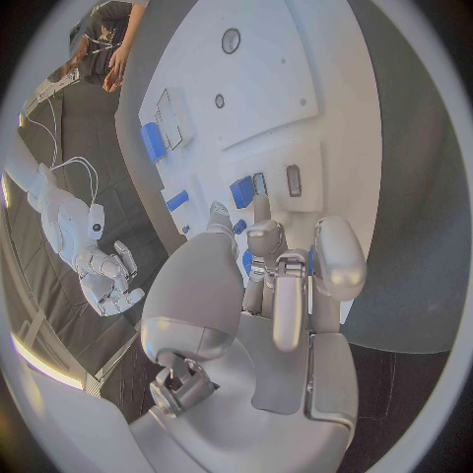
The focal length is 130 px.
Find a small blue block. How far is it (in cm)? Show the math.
Position in the image: (243, 190)
Edges: (232, 196), (254, 189)
Size in the image = √((254 - 232)² + (196 - 189)²) = 23 px
Physical size ≈ 2.4 cm
Distance = focal length · physical size / size in the image = 130 · 2.4 / 23 = 13.6 cm
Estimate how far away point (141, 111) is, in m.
0.210
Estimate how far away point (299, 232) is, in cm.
14.1
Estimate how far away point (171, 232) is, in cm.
42.3
